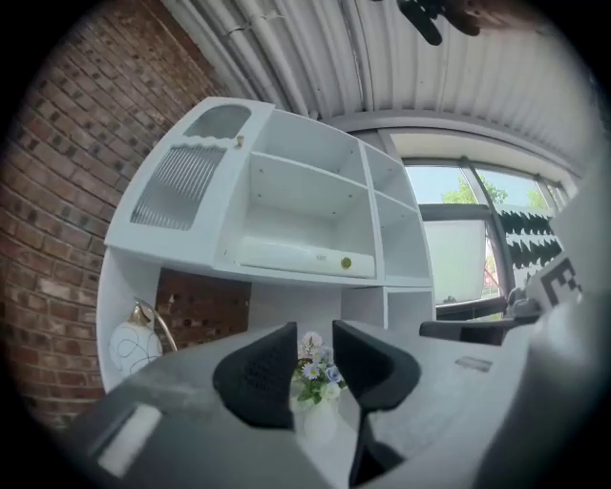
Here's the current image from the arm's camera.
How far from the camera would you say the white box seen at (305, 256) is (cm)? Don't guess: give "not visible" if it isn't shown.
30 cm.
